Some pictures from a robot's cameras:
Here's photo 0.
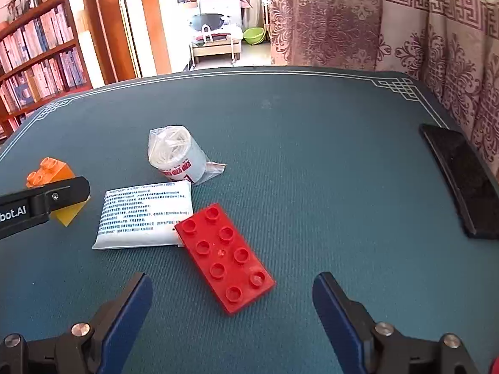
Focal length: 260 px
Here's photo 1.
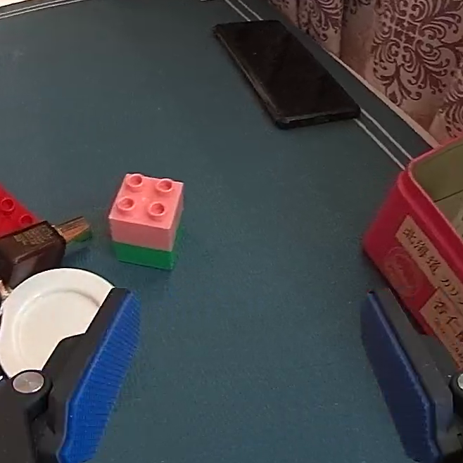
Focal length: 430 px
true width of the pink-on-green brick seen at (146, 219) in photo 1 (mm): 35
